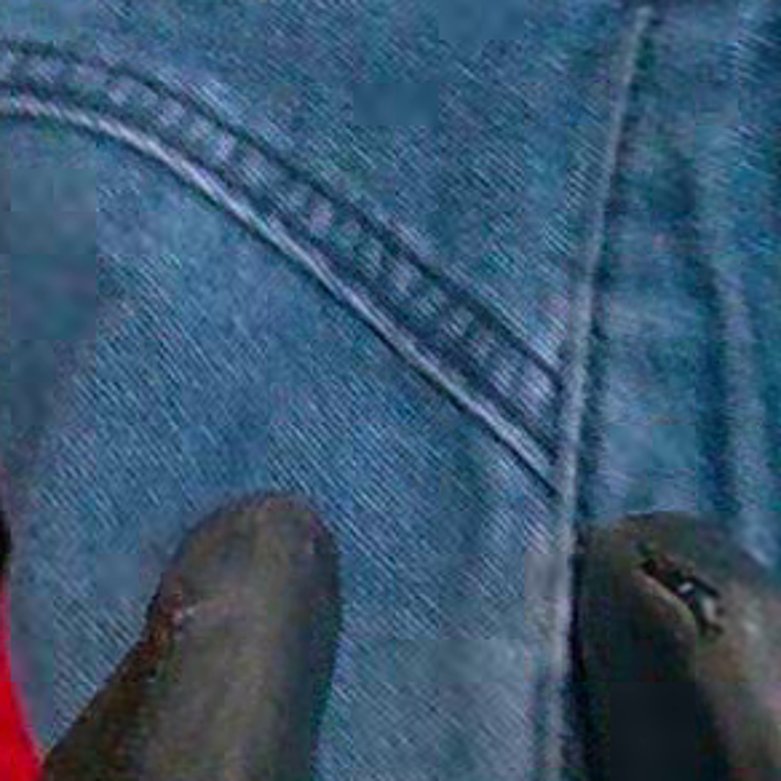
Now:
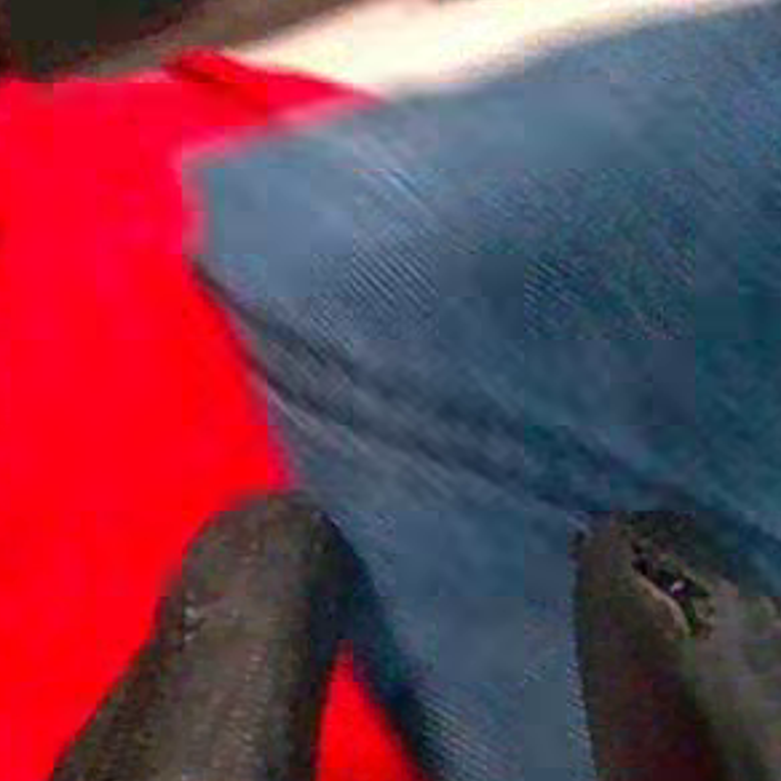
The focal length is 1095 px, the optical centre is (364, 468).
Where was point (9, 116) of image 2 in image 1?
out of view
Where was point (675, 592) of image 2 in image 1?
on the gripper
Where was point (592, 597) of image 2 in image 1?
on the gripper
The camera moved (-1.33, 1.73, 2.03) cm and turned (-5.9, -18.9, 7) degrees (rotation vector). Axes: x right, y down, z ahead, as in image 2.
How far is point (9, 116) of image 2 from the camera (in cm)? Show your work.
Same point in image 1: out of view, so can't triangulate
Estimated depth ~ 47.2 cm
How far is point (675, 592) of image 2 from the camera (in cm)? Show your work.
Same point in image 1: it moves with the camera, so can't triangulate
Estimated depth ~ 7.8 cm
